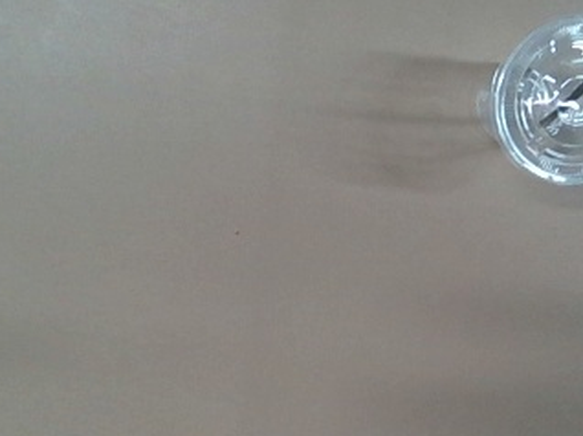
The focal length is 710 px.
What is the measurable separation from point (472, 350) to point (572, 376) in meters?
0.09

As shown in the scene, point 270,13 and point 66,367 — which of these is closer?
point 270,13

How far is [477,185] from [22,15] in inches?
14.86

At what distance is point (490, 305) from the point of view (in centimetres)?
58.7

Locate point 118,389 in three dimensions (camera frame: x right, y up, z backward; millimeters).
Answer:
(-150, -149, -610)

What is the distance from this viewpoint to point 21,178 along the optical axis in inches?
23.11

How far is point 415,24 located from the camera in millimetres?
558

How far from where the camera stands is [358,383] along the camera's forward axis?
1.974 ft

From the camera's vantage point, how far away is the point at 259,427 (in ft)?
2.00

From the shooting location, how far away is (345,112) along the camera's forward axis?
57.0 centimetres

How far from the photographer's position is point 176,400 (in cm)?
61.0

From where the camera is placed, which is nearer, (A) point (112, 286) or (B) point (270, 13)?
(B) point (270, 13)

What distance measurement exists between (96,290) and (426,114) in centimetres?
30.6

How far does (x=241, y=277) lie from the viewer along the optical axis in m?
0.59

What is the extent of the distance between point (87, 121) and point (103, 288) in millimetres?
136

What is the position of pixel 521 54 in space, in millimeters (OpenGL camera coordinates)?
(135, 96, -421)

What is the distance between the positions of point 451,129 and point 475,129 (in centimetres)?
1.9

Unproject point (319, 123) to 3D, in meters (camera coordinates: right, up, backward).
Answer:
(0.023, 0.073, -0.572)

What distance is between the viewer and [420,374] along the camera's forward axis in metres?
0.60

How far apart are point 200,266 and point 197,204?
52 mm
